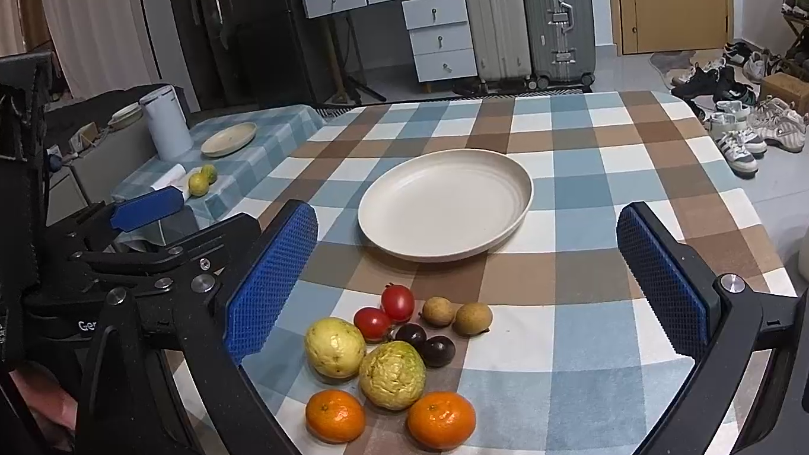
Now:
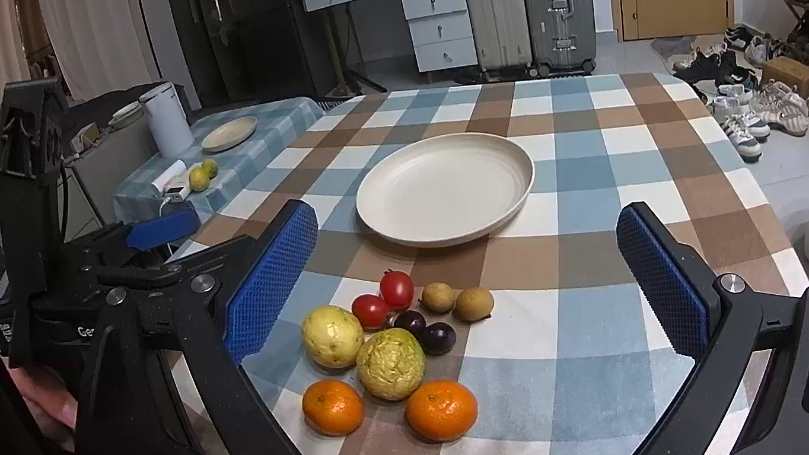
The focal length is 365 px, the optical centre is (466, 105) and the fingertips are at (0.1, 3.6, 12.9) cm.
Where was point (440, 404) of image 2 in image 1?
[440, 414]
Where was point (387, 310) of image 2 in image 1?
[388, 323]
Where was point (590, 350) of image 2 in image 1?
[583, 364]
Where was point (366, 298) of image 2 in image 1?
[367, 311]
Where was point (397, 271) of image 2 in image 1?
[398, 285]
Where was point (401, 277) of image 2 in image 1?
[402, 291]
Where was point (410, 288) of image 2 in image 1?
[411, 302]
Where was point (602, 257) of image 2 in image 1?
[597, 275]
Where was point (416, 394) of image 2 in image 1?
[417, 404]
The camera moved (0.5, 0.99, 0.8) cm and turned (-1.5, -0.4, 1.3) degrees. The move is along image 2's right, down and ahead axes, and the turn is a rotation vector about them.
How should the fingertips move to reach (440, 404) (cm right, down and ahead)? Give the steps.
In image 1: (440, 414)
Lens distortion: too large to triangulate
Estimated depth ≈ 15.9 cm
Right of the camera ≈ -1.5 cm
Down from the camera ≈ 17.5 cm
Offset = (right, down, depth) - fingertips = (-1.5, 17.5, 15.9) - (0.1, 3.6, 12.9) = (-1.6, 13.9, 3.0) cm
Between the fingers? no
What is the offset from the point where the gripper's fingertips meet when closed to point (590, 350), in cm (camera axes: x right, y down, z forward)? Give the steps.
In image 1: (583, 364)
Lens distortion: too large to triangulate
Estimated depth ≈ 20.6 cm
Right of the camera ≈ 8.9 cm
Down from the camera ≈ 17.5 cm
Offset = (right, down, depth) - fingertips = (8.9, 17.5, 20.6) - (0.1, 3.6, 12.9) = (8.8, 13.9, 7.7) cm
Between the fingers? no
